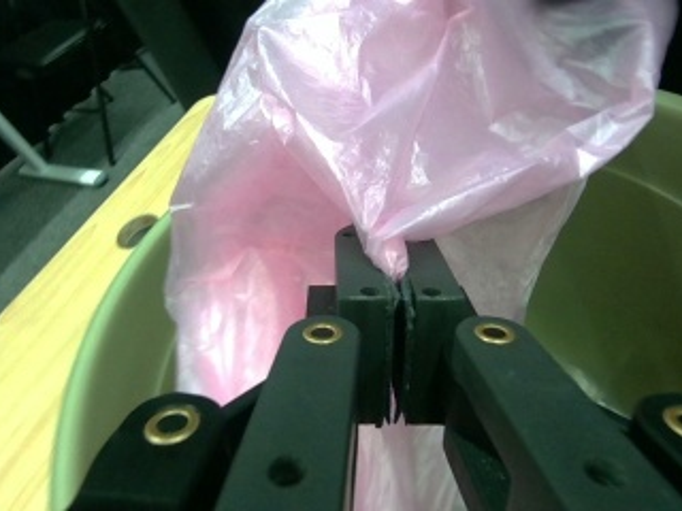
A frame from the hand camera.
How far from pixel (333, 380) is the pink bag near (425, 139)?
6.4 centimeters
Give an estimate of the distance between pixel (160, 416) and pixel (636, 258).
17.6 centimeters
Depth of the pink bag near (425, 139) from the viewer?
10.5 centimeters
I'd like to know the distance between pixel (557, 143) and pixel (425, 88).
3.3 centimeters
